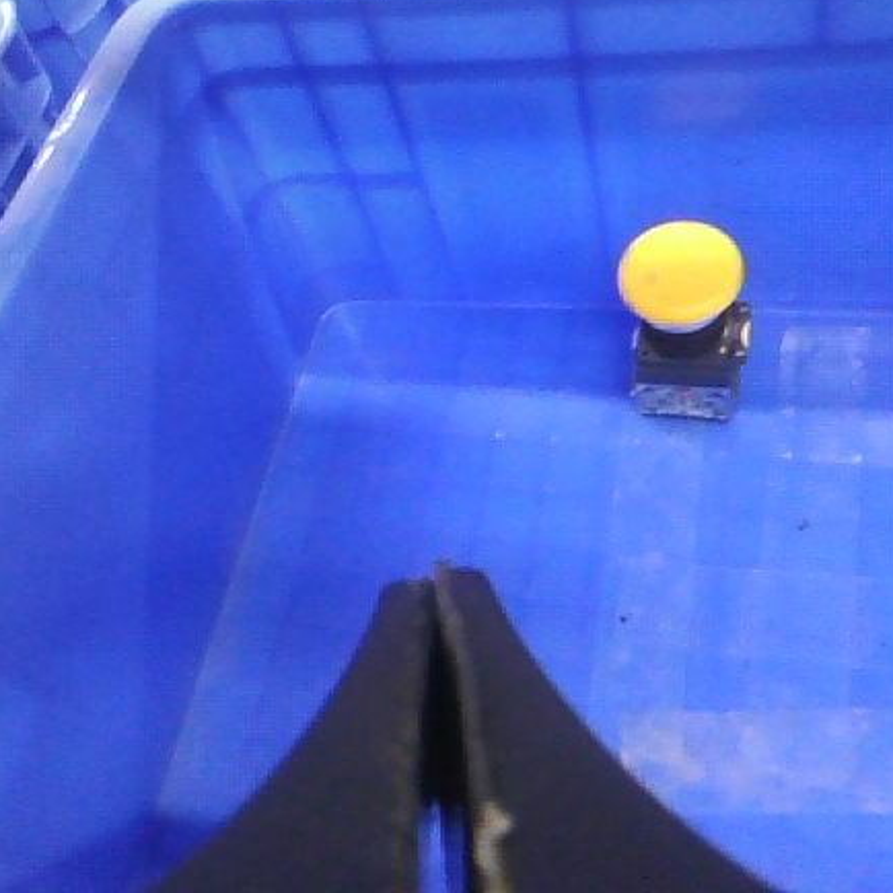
From the end effector fingertips to the yellow button at (x=682, y=270) it is 8.4 in.
To center on the blue box at (x=280, y=348), the arm must translate left.
In the gripper's forward direction, the gap from the tips to the blue box at (x=280, y=348) measures 11.0 in.
